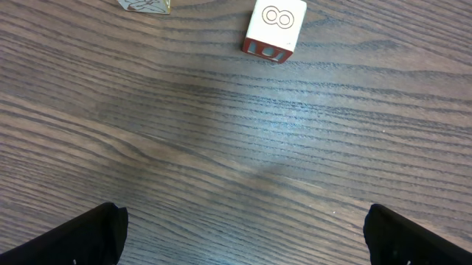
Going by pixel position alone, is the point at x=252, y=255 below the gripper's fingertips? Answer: Yes.
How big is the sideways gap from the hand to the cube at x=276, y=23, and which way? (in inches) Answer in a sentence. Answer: The sideways correction needed to align the end effector with the cube at x=276, y=23 is 0.9 inches to the right.
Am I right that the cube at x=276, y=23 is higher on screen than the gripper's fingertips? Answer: Yes.
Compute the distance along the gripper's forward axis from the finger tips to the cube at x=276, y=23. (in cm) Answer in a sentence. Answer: The gripper's remaining advance to be level with the cube at x=276, y=23 is 8.2 centimetres.
